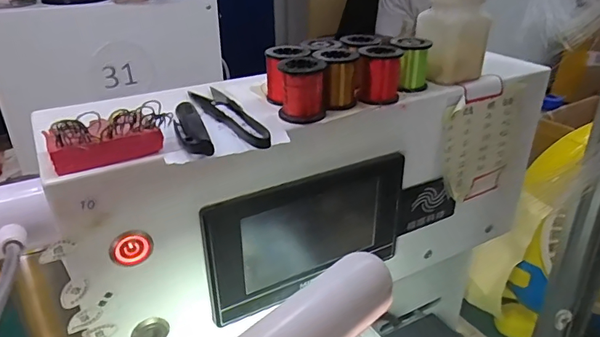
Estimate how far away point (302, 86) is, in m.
0.252
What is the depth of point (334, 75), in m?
0.269
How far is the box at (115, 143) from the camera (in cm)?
21.9
